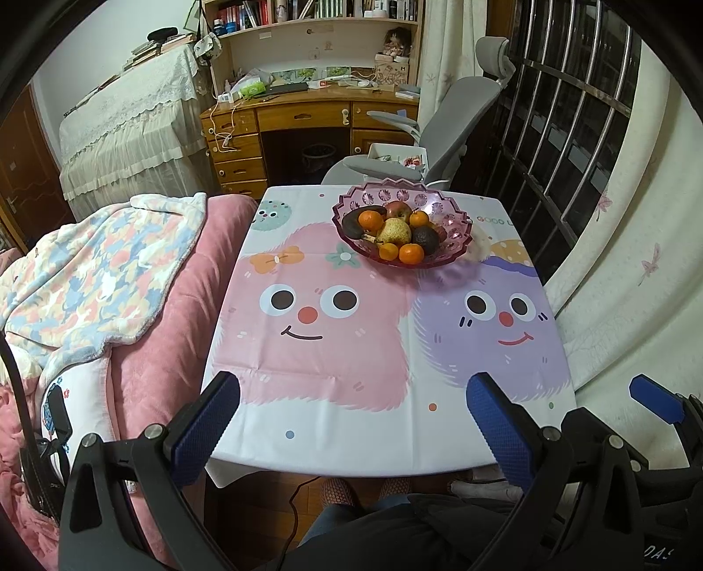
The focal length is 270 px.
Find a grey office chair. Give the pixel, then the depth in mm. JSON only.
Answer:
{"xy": [444, 128], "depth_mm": 758}

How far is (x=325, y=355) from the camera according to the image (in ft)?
1.36

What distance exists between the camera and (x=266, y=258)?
1.735 feet

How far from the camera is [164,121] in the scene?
98.3 cm

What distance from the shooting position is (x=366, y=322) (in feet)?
1.47

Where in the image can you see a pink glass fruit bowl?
[457, 246]

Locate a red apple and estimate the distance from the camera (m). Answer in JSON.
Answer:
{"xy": [398, 209], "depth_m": 0.523}

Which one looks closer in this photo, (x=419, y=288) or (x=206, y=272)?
(x=419, y=288)

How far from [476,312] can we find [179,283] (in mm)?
743

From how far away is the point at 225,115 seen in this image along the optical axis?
3.503 ft

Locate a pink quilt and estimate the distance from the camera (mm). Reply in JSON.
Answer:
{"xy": [154, 343], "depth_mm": 545}

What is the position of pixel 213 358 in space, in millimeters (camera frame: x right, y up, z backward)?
(-231, -101, -407)

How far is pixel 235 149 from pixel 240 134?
10.7 centimetres

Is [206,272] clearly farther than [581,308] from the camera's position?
Yes

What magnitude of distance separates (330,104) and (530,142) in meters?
0.93

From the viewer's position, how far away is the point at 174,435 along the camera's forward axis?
0.07 m

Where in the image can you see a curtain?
[624,272]

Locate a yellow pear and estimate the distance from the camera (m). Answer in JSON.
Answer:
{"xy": [394, 231], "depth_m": 0.470}

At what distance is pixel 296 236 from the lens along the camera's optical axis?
0.56 metres

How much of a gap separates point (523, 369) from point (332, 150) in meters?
1.78

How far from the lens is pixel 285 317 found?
45.4cm

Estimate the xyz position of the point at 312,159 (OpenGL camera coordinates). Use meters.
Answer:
(-0.254, 0.924, -1.621)

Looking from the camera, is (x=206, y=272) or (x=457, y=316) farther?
(x=206, y=272)
